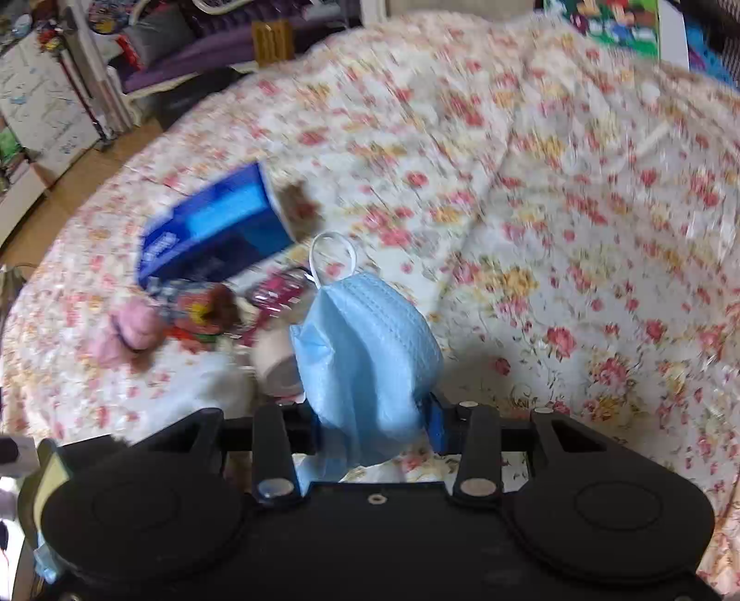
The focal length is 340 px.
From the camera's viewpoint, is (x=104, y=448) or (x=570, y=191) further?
(x=570, y=191)

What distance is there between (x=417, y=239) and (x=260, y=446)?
9.84 inches

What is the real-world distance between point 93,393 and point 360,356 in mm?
350

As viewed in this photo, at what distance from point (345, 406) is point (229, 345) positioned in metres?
0.197

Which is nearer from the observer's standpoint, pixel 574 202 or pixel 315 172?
pixel 574 202

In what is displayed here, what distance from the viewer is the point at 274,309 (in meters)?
0.250

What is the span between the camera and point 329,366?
0.101m

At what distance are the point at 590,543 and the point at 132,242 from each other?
0.504m

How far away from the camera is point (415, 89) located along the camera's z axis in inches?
16.12

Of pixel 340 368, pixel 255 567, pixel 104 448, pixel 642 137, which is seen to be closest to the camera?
pixel 255 567

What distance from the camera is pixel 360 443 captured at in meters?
0.106

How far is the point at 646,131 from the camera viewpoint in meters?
0.305

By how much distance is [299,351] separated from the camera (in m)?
0.107

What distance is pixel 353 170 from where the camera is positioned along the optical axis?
1.195ft

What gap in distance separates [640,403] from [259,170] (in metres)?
0.392

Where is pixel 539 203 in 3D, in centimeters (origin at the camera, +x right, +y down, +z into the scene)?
(16.2, -10.2, 31.4)

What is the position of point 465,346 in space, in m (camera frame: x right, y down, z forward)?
(0.061, 0.029, 0.239)

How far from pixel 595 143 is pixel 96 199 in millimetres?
828

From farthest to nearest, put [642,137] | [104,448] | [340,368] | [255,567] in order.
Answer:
[642,137], [104,448], [340,368], [255,567]

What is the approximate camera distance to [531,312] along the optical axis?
0.247 m

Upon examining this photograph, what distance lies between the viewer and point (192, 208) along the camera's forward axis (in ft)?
0.960

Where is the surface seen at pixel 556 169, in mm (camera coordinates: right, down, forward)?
(221, -169, 369)

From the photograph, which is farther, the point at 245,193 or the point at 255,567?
the point at 245,193
